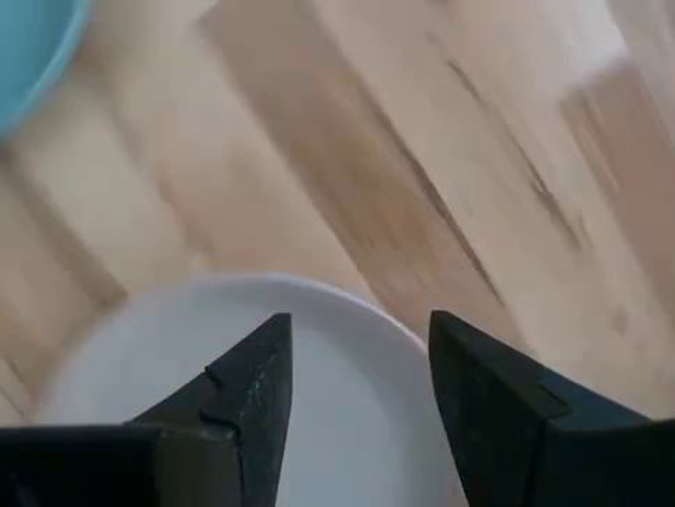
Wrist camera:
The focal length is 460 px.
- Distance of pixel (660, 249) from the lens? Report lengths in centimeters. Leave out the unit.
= 19.3
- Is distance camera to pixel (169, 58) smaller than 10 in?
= yes
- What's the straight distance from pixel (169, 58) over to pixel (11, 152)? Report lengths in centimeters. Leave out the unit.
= 7.6
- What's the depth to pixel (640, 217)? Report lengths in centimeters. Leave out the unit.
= 19.0
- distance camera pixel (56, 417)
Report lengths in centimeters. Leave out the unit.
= 20.2
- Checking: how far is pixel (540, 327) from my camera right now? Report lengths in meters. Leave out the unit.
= 0.200
